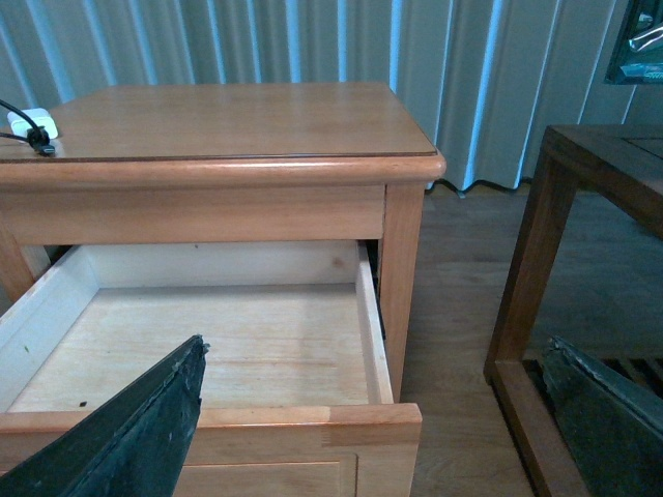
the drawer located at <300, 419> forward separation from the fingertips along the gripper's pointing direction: 3.4 in
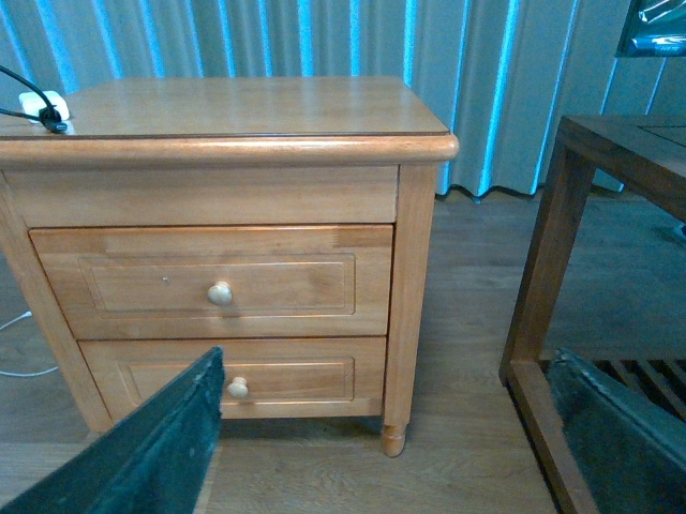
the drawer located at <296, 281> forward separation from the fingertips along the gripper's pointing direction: 12.6 in
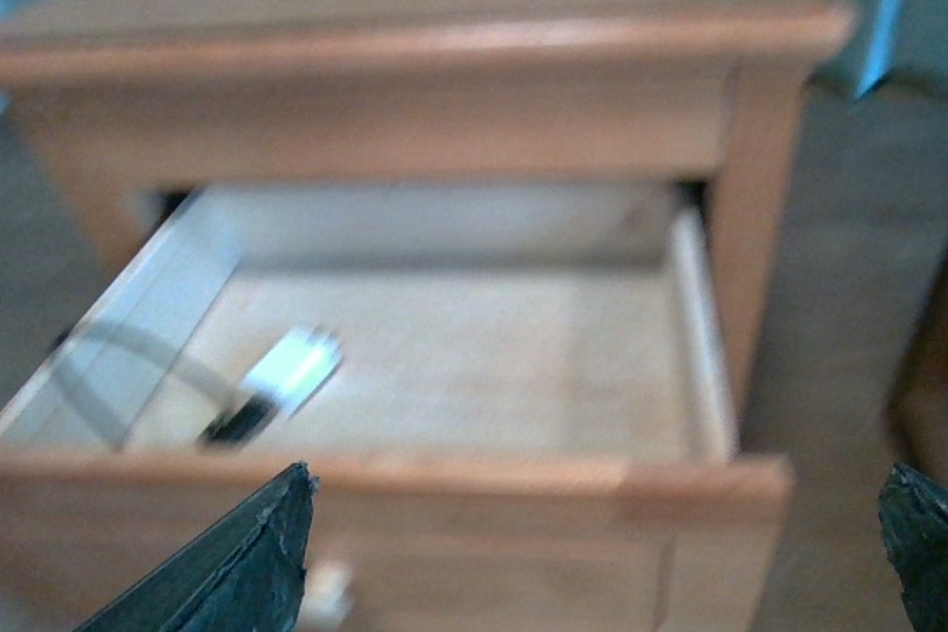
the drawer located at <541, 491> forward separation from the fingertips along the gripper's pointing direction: 4.2 in
